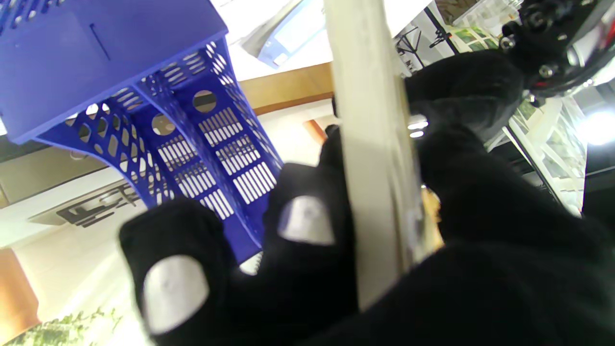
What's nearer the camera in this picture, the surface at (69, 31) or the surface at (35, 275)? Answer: the surface at (69, 31)
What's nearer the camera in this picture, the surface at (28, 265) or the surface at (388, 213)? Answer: the surface at (388, 213)
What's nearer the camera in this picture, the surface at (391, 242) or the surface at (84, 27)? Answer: the surface at (391, 242)
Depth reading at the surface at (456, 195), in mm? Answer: approximately 70 millimeters
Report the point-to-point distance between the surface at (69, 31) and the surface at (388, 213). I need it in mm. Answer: approximately 221 millimeters
